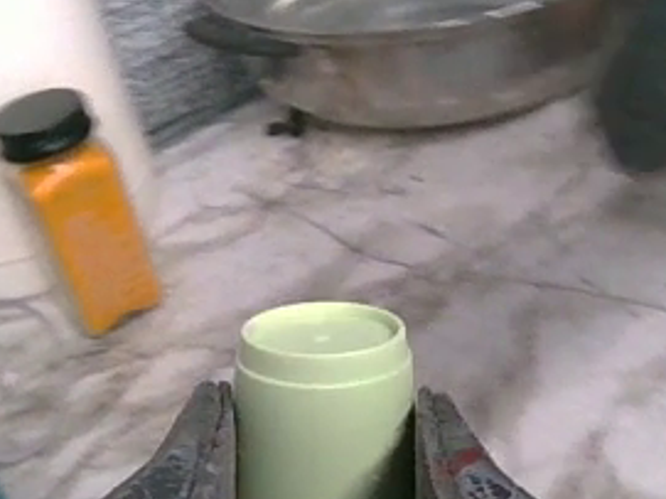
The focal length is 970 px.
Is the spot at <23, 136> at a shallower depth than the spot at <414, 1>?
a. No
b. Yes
b.
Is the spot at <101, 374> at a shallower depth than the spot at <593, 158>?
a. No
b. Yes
b.
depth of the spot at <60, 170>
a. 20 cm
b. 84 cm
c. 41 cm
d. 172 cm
c.
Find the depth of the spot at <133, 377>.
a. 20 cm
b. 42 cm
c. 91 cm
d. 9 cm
b.
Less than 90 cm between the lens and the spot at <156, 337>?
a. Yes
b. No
a.
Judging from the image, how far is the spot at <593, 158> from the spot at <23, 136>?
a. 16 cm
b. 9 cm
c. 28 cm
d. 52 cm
c.
